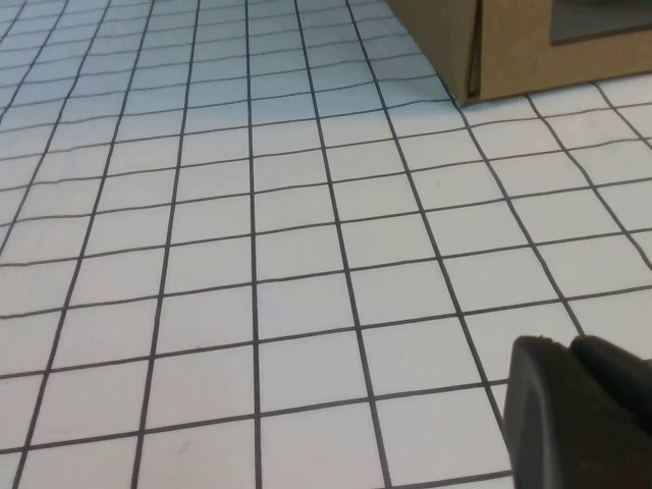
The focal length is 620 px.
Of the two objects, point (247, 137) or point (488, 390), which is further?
point (247, 137)

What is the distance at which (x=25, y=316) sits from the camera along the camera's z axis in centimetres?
31.3

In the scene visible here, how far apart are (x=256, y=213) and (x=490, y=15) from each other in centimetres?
18.5

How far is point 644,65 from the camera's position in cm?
42.4

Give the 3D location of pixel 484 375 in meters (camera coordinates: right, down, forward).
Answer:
(0.069, 0.052, 0.261)

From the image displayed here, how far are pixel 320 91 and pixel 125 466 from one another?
308mm

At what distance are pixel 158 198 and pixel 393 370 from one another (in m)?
0.191

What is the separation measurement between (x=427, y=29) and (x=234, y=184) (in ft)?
0.666

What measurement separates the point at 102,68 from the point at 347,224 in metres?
0.303

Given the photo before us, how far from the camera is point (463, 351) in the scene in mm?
271

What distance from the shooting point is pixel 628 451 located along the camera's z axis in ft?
0.254

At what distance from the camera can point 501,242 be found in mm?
321

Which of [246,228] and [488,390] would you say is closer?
[488,390]

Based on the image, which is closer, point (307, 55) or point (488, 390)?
point (488, 390)

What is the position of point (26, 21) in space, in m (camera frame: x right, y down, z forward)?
(-0.294, -0.233, 0.625)

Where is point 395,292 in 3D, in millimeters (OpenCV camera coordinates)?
(37, 20, 301)

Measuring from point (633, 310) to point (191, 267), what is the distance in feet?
0.708

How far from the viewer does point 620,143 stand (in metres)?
0.377

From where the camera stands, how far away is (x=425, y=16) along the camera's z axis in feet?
1.524

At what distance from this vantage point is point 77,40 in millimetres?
576

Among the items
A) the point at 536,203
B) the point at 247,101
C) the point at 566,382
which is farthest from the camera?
the point at 247,101

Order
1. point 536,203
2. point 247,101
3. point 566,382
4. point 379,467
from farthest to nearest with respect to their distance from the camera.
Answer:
point 247,101 > point 536,203 > point 379,467 > point 566,382

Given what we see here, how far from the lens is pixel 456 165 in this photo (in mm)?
376
